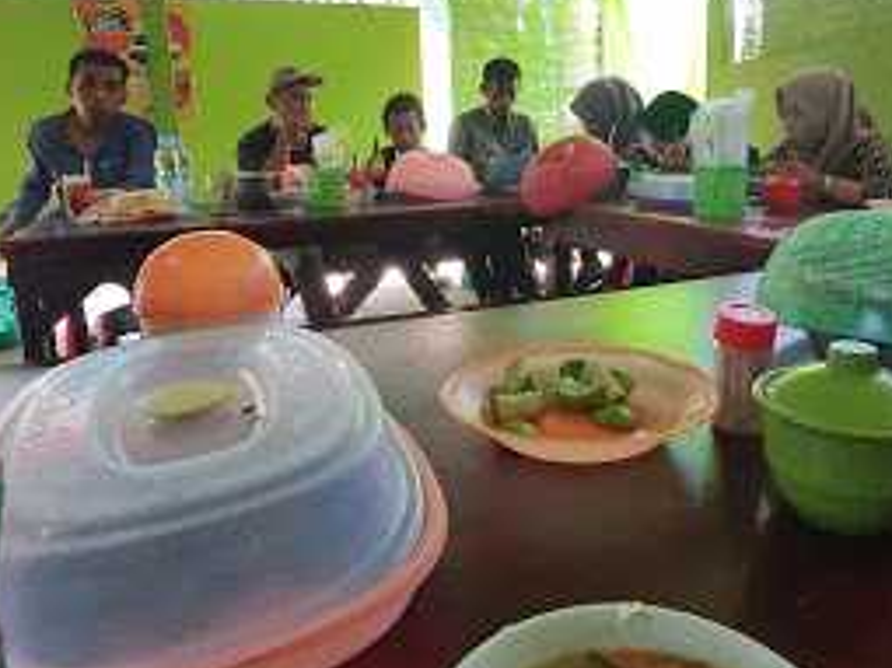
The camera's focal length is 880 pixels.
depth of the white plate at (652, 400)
The white plate at (652, 400) is at a depth of 59.6 cm.
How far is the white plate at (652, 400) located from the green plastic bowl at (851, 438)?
Going straight from the white plate at (652, 400) to the green plastic bowl at (851, 438) covers 19.7 cm.
